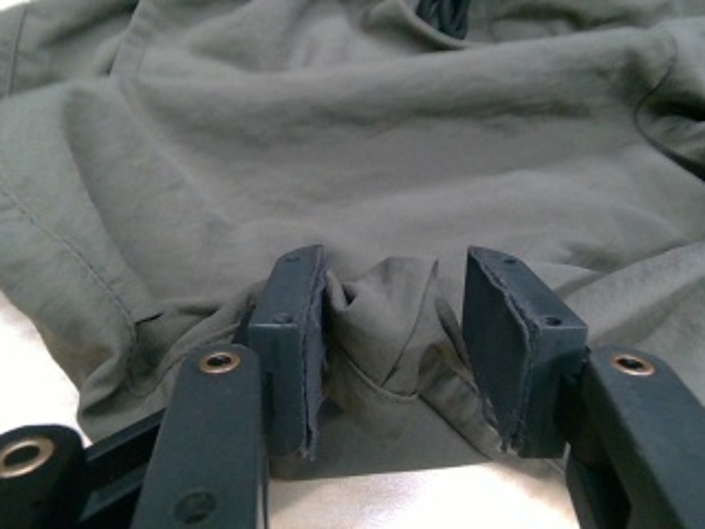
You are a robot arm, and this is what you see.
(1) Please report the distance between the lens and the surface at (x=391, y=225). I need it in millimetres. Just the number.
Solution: 167
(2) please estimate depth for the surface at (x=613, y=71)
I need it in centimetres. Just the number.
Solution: 20.7
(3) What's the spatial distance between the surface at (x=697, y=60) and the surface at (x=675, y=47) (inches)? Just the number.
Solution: 0.6
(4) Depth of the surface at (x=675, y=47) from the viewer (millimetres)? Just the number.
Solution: 212
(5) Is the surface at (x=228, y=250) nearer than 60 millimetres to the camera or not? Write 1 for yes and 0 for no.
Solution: 0
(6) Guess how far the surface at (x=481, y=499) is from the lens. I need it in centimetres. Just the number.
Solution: 11.7
